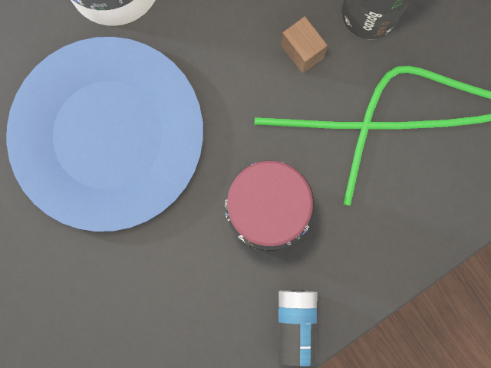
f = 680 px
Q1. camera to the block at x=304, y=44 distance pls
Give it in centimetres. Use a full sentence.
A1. The camera is separated from the block at x=304, y=44 by 59.2 cm.

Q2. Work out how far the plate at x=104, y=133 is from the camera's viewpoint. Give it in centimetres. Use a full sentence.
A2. From the lens, the plate at x=104, y=133 is about 62.3 cm away.

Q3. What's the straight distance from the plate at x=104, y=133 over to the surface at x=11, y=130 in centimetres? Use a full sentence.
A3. A straight line from the plate at x=104, y=133 to the surface at x=11, y=130 would be 8.2 cm long.

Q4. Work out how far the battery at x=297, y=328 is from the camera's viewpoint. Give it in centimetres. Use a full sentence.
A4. The estimated depth of the battery at x=297, y=328 from the camera is 57.2 cm.

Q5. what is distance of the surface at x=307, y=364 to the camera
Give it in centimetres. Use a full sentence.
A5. The distance between the lens and the surface at x=307, y=364 is 57.0 cm.

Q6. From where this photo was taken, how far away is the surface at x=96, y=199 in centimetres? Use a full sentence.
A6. From the lens, the surface at x=96, y=199 is about 61.2 cm away.

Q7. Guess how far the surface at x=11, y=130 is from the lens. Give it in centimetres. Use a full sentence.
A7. The picture puts the surface at x=11, y=130 at a depth of 61.5 cm.

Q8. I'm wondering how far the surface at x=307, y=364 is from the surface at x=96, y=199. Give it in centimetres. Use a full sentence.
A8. The surface at x=96, y=199 and the surface at x=307, y=364 sit about 23.4 cm from each other.

